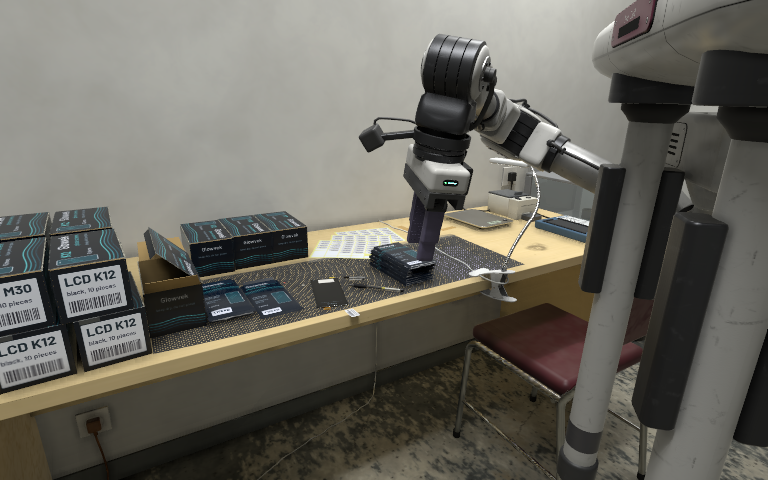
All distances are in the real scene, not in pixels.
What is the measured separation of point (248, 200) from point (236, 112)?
0.891 feet

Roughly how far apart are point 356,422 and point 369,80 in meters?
1.27

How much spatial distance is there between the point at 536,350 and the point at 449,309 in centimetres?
69.9

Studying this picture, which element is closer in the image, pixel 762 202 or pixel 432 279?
pixel 762 202

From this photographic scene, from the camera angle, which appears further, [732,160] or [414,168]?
[414,168]

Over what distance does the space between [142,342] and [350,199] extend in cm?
93.3

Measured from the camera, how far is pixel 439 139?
500 mm

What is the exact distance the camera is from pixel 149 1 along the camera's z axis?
1.14 meters

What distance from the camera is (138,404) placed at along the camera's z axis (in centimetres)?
140.7

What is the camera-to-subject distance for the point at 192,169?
129.9cm

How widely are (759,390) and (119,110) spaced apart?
4.499ft

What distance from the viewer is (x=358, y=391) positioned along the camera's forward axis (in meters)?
1.86

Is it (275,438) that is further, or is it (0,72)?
(275,438)

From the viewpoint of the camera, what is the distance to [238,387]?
1573 millimetres

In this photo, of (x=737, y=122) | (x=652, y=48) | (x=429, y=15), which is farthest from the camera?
(x=429, y=15)

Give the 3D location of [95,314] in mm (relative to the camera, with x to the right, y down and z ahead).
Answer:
(-478, 123, 727)

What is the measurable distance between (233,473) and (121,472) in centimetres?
35.6

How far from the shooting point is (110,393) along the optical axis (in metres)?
1.28

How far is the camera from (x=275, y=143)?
140.4 cm

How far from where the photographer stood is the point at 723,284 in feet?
1.00

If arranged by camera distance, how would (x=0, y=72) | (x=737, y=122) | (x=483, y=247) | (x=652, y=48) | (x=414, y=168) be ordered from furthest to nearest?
(x=483, y=247), (x=0, y=72), (x=414, y=168), (x=652, y=48), (x=737, y=122)

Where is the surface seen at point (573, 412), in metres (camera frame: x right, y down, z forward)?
(0.287, 0.261, 0.665)

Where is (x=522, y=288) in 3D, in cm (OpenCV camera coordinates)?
(63.3, 22.2, 200.6)
